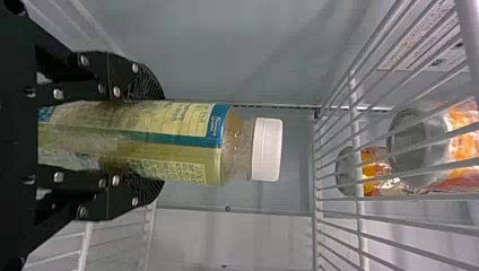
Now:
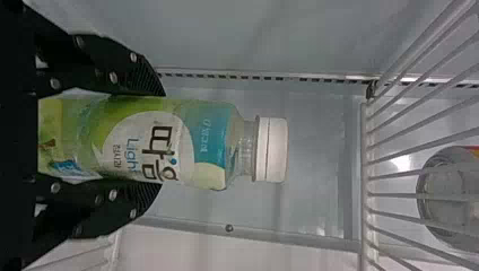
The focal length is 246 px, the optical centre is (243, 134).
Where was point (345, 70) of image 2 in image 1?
[300, 101]
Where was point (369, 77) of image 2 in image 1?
[315, 105]
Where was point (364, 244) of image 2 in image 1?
[315, 210]
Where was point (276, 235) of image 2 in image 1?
[260, 210]
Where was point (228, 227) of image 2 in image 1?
[227, 208]
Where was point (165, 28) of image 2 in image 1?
[189, 79]
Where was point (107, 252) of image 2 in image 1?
[146, 226]
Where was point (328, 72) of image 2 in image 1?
[289, 102]
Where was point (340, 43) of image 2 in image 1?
[294, 88]
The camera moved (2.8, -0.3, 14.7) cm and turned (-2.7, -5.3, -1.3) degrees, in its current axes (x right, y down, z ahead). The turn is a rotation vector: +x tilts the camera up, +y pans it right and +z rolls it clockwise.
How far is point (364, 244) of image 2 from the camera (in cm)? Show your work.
Same point in image 1: (315, 210)
Lens distortion: small
With the camera's turn undone = (315, 210) rotated by (2.7, 5.3, 1.3) degrees = (338, 202)
Disparity in y = 202 - 244 = -42 px
Pixels from centre = 202 - 134 = 68 px
Depth = (focal length * move down - pixels from centre * move ahead) / disparity = (246 * (-0.3) - 68 * 14.7) / (-42) = (-73.8 - 999.6) / (-42) = -1073.4 / (-42) = 25.6 cm
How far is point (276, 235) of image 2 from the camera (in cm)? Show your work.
Same point in image 1: (260, 210)
Lens distortion: small
With the camera's turn undone = (260, 210) rotated by (2.7, 5.3, 1.3) degrees = (281, 199)
Disparity in y = 199 - 235 = -36 px
Pixels from centre = 199 - 134 = 65 px
Depth = (focal length * move down - pixels from centre * move ahead) / disparity = (246 * (-0.3) - 65 * 14.7) / (-36) = (-73.8 - 955.5) / (-36) = -1029.3 / (-36) = 28.6 cm
